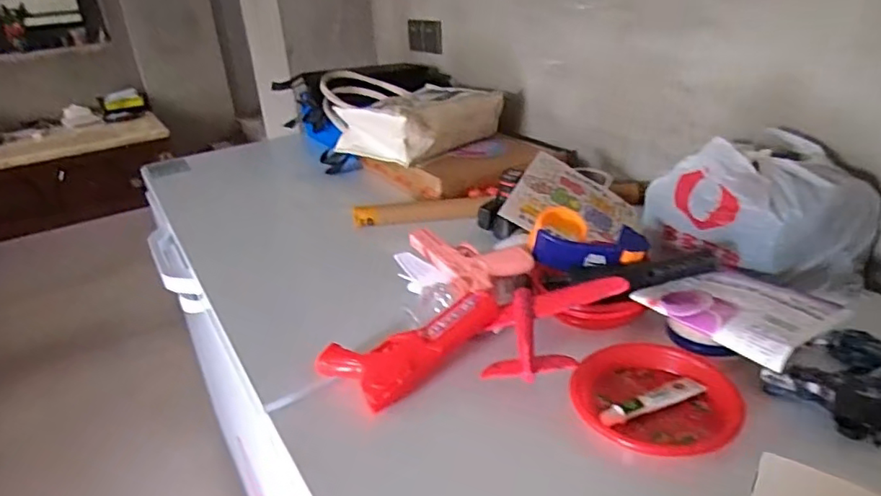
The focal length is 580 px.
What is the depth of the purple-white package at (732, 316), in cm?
63.5
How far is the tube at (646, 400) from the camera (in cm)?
59.5
